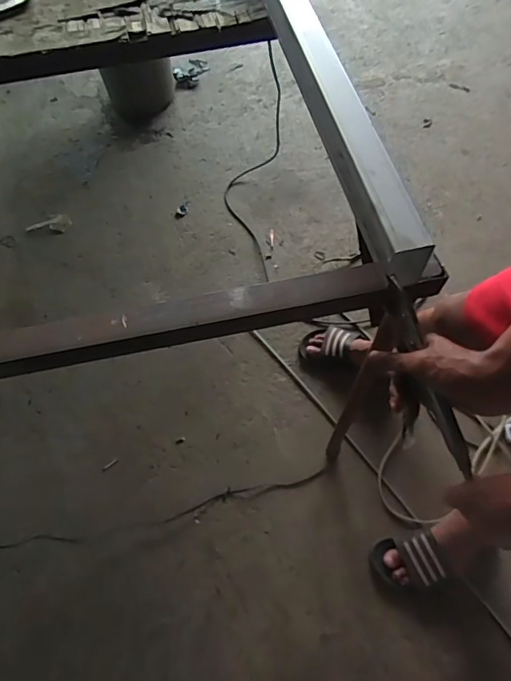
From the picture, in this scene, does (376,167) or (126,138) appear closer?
(376,167)

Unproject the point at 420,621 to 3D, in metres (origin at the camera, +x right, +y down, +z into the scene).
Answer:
(0.352, 0.598, 1.081)

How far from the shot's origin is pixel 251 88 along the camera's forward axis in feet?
5.93

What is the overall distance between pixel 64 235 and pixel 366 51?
1452mm

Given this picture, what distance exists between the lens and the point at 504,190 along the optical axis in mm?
1597

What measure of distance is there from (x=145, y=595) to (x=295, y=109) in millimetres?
1651

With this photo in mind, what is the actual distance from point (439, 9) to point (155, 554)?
2383 millimetres

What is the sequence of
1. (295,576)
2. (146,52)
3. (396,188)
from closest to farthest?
1. (396,188)
2. (146,52)
3. (295,576)

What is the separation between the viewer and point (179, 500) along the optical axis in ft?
3.84

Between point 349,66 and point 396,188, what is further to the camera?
point 349,66

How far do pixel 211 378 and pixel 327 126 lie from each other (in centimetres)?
82.5

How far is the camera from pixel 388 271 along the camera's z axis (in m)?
0.49

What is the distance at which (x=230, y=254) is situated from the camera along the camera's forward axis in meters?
1.47

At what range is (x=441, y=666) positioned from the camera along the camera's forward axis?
1.02 metres

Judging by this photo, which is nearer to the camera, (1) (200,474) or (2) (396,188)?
(2) (396,188)

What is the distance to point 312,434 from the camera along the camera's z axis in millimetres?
1243

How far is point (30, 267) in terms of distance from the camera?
140.0 cm

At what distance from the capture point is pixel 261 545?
1.15 meters

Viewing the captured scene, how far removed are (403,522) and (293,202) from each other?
1009 mm

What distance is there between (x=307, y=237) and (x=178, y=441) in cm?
75.0

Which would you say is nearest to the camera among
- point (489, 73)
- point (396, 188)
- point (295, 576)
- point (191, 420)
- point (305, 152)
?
point (396, 188)

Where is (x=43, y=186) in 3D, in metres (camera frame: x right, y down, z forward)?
(-0.746, -0.543, 1.578)

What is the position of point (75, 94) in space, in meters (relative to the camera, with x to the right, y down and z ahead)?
(-0.725, -0.994, 1.773)
